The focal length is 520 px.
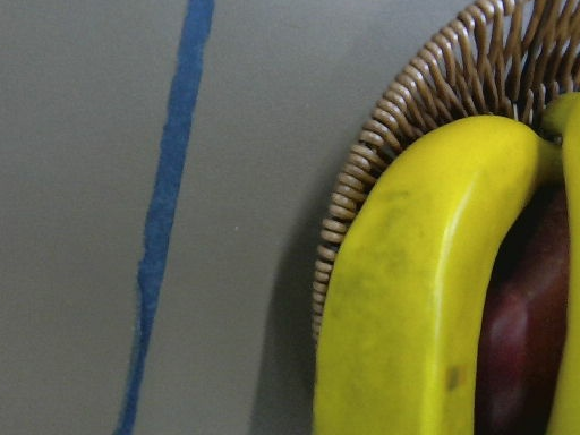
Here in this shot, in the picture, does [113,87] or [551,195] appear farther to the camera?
[113,87]

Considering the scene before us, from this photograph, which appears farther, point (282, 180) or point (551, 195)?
point (282, 180)

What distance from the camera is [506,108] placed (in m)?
0.199

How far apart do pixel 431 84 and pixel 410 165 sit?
34 millimetres

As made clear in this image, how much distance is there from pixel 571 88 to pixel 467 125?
0.227 ft

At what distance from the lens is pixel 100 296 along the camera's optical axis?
0.196 meters

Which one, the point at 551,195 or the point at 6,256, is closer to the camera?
the point at 551,195

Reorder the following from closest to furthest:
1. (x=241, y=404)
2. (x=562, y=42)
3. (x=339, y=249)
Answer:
(x=339, y=249) → (x=562, y=42) → (x=241, y=404)

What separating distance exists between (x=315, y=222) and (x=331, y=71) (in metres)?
0.058

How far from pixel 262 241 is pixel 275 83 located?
0.061 meters

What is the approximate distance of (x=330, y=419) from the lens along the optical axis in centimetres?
14.0

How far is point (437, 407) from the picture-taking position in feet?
0.429

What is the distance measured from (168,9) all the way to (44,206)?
8.5 centimetres

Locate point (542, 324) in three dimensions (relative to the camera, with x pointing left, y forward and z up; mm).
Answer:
(-71, 147, -30)

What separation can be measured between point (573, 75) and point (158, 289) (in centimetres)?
17.9

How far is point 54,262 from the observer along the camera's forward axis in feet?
0.632

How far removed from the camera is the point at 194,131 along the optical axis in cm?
19.5

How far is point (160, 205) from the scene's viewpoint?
196 millimetres

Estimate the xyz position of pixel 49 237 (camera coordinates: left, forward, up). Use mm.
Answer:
(88, 191, -7)

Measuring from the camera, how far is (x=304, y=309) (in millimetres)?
207

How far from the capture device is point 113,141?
0.629ft

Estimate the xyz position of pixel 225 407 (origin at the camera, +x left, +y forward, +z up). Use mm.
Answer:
(25, 206, -74)

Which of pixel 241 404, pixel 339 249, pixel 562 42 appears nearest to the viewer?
pixel 339 249
